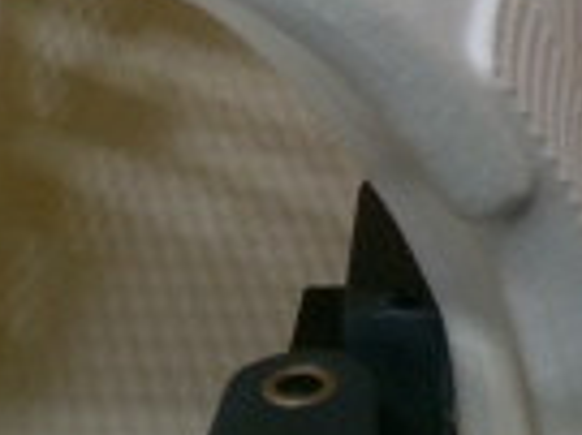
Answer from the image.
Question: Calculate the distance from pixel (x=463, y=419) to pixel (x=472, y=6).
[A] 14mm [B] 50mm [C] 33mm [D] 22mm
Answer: C

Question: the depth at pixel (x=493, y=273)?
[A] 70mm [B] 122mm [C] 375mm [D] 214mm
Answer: A

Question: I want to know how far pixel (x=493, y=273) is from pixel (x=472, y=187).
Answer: 8mm

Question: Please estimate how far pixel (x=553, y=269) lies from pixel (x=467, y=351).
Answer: 10mm

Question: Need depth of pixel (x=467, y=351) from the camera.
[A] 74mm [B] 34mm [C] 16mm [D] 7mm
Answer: A

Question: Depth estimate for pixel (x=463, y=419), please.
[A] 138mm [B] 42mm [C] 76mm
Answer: C

